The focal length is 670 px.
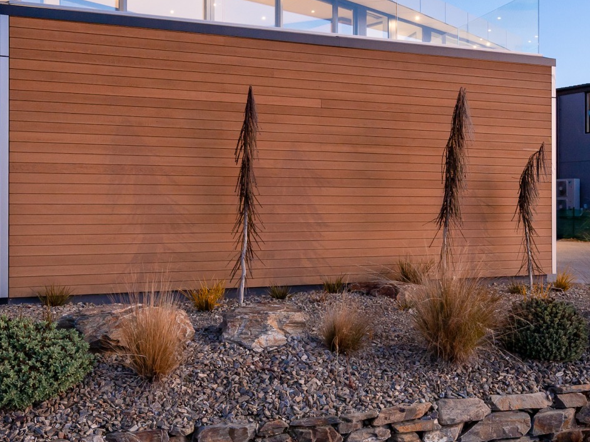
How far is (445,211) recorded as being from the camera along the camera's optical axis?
795 centimetres

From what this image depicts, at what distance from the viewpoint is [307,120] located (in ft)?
26.5

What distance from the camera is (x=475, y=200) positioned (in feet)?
28.6

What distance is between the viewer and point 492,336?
541cm

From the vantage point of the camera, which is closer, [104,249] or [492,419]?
[492,419]

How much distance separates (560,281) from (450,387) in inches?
155

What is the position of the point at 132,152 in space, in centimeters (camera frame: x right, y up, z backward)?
(-173, 76, -750)

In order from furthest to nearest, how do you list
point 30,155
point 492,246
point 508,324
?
point 492,246
point 30,155
point 508,324

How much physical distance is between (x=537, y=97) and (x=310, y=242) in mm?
3924

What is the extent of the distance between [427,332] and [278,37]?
4330 millimetres

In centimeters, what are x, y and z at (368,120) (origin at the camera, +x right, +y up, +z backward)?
(96, 127, -832)

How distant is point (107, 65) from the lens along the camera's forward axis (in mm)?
7414

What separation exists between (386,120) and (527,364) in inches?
162

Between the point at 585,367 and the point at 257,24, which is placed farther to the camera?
the point at 257,24

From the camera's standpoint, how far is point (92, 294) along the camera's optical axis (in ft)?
24.3

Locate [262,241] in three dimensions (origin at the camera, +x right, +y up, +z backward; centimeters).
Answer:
(-34, -24, -789)

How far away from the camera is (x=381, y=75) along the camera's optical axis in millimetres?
8362

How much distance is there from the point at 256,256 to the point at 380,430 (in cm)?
375

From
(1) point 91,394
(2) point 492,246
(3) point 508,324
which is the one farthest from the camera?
(2) point 492,246

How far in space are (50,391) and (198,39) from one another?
4688 mm

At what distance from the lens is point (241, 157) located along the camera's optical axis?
7.63m

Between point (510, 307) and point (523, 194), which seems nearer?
point (510, 307)

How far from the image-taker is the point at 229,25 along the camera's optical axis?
7806 mm
